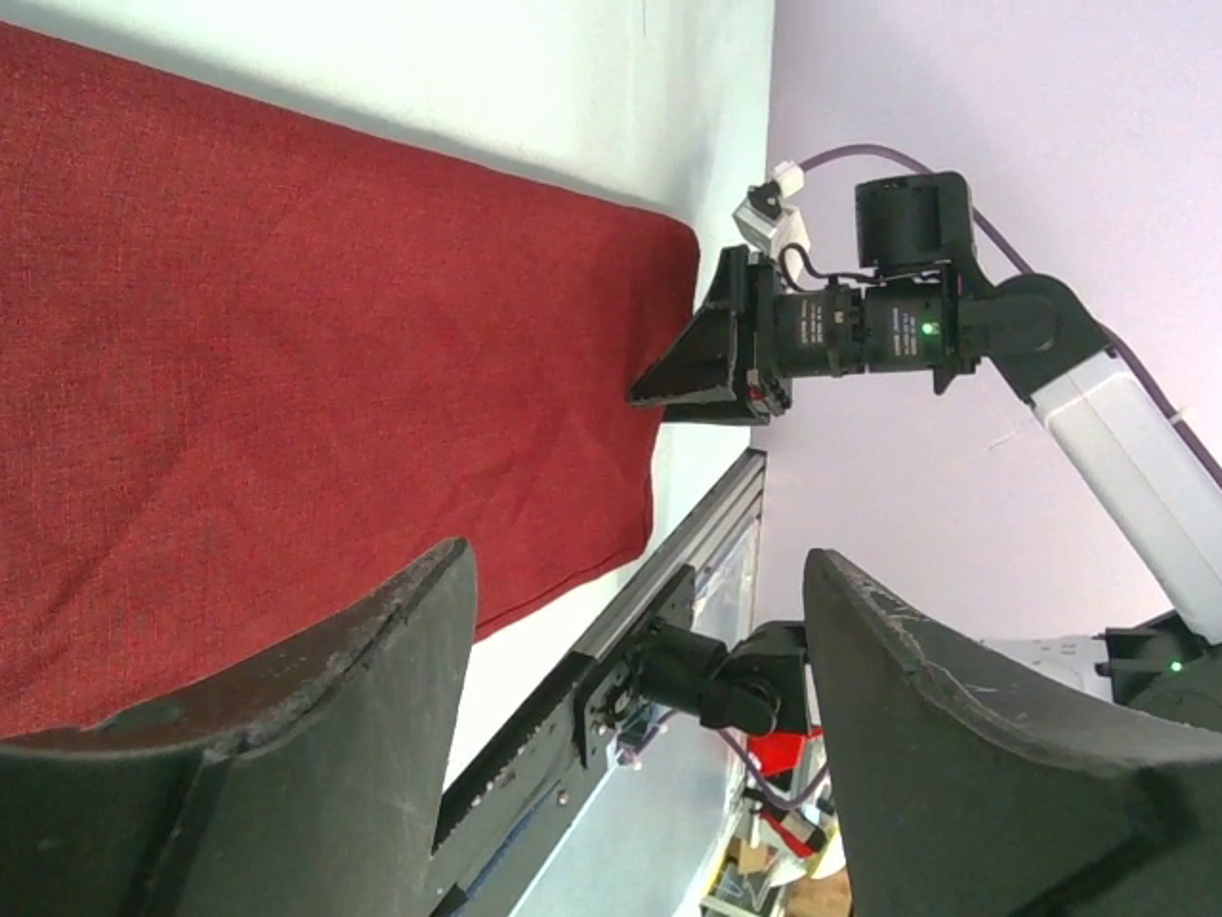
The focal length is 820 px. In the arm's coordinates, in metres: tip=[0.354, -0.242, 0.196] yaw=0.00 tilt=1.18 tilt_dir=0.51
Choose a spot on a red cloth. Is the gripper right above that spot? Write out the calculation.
Red cloth: at (243, 344)
Going straight down, the gripper lands at: (37, 416)
Offset right in the picture: about 0.068 m
Offset up in the picture: about 0.003 m
Picture right, in the arm's axes = (cos(yaw), sin(yaw)) = (cos(0.00), sin(0.00)) = (1.000, 0.000)
Picture up, in the arm's axes = (-sin(yaw), cos(yaw)) = (0.000, 1.000)
Move = offset right * picture right + offset up * picture up = 0.068 * (1.000, 0.000) + 0.003 * (0.000, 1.000) = (0.068, 0.003) m
Goal = tip + move = (0.354, -0.242) + (0.068, 0.003) = (0.422, -0.239) m
Length of the move = sqrt(0.068^2 + 0.003^2) = 0.068 m
Lined up (within 0.02 m)? 0.068 >= 0.02, so no
